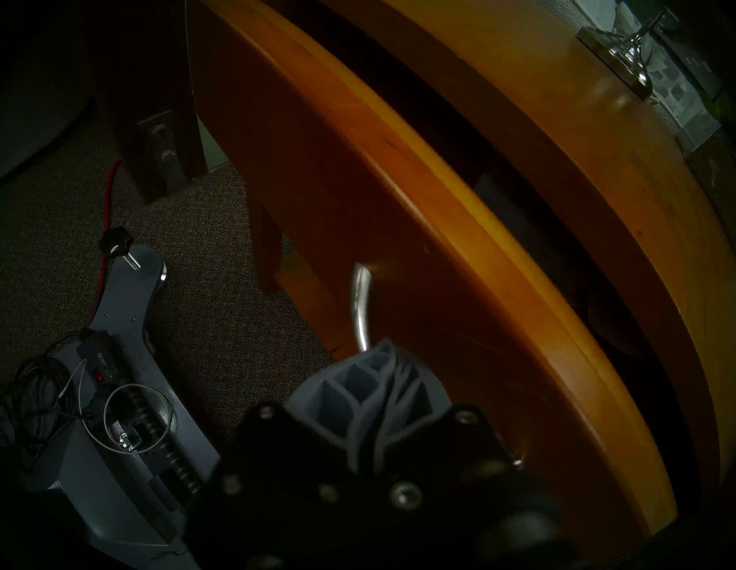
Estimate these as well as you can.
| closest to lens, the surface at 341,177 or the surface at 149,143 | the surface at 341,177 |
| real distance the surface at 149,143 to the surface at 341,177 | 0.667 meters |
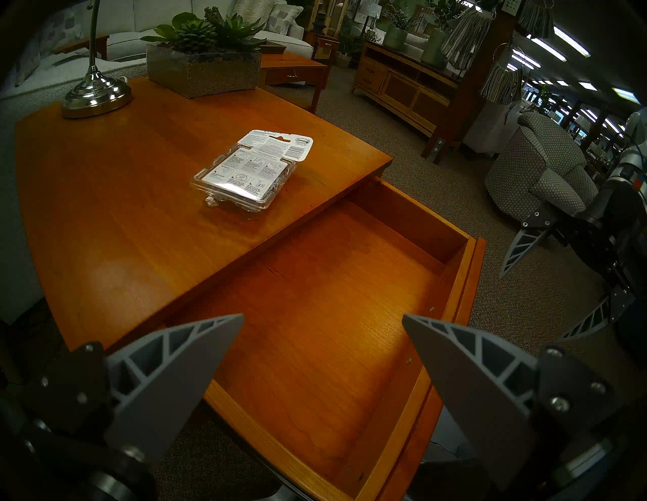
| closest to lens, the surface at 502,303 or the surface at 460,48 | the surface at 502,303 |
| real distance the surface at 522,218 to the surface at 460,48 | 1.601 meters |
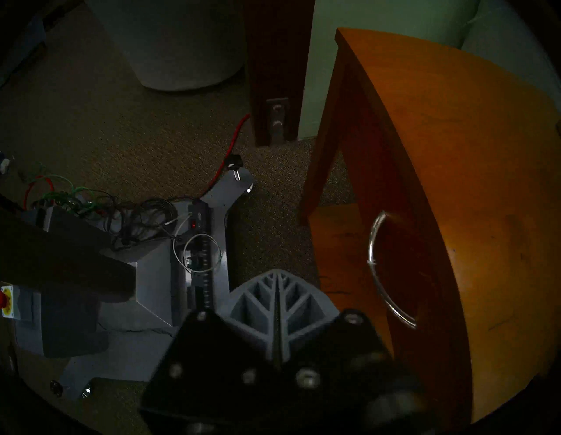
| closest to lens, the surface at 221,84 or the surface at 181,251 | the surface at 181,251 |
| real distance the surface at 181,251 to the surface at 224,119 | 0.680 meters |
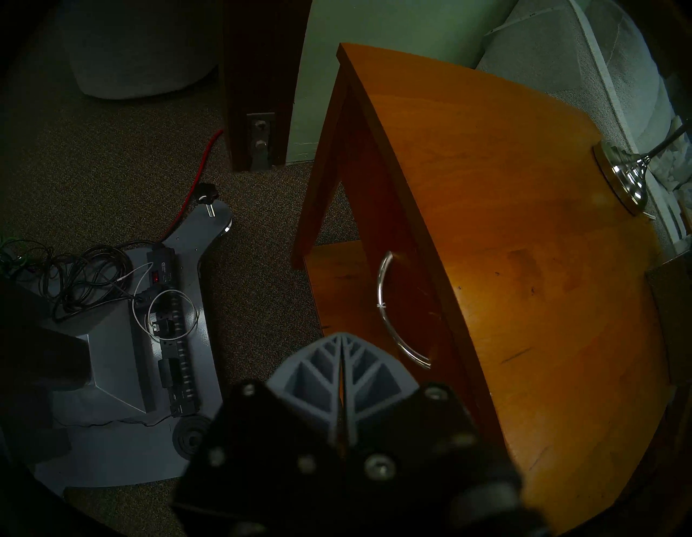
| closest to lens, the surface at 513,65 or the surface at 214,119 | the surface at 513,65 |
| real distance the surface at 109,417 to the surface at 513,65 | 1.285 meters |
